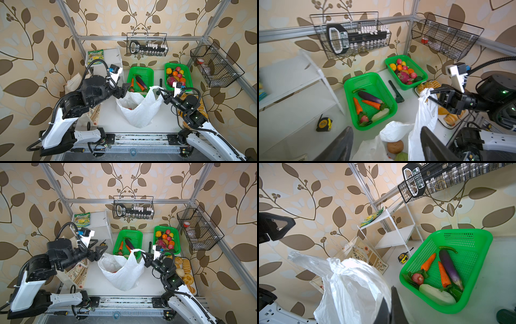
Is the tool tip left of the brown potato at 395,147? Return a boolean.
true
Along the approach direction, how far must the gripper still advance to reach the brown potato at 395,147? No need to be exact. Tell me briefly.
Estimated 20 centimetres.
